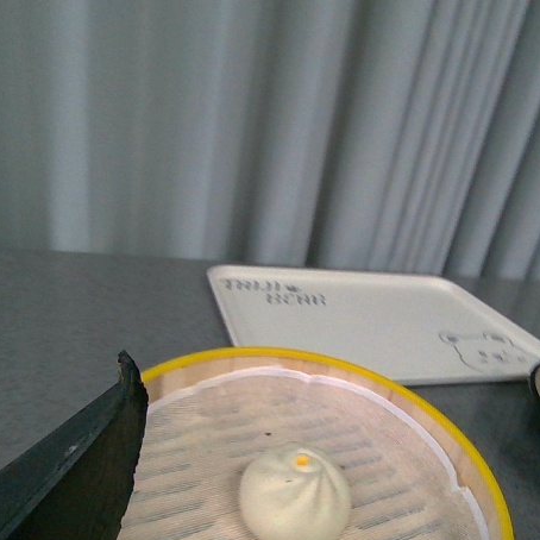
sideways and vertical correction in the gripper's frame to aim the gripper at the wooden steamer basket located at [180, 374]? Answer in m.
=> 0.084 meters left / 0.130 meters down
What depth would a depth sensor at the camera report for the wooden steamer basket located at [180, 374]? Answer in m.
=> 0.308 meters
